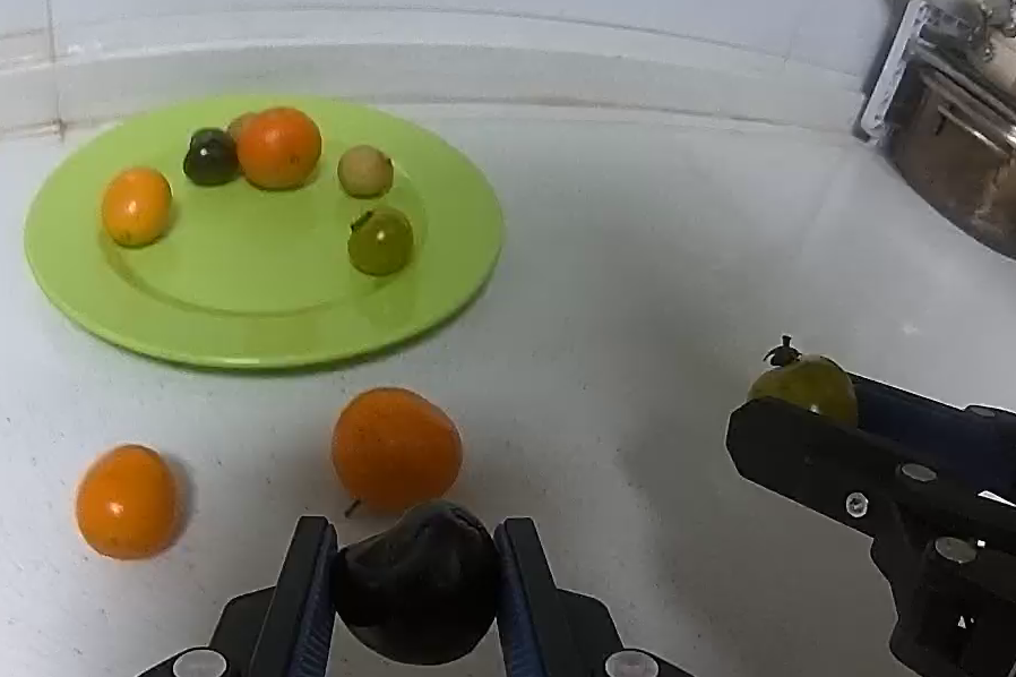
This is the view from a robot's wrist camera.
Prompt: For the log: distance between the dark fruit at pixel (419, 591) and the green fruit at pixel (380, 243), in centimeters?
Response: about 20.1 centimeters

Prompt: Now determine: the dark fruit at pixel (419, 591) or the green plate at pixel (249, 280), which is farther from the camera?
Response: the green plate

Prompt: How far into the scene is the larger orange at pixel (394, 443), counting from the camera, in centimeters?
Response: about 19.8 centimeters

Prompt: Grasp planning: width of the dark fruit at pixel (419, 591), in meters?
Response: about 0.026 meters

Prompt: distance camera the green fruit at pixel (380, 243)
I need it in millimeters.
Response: about 283 millimeters

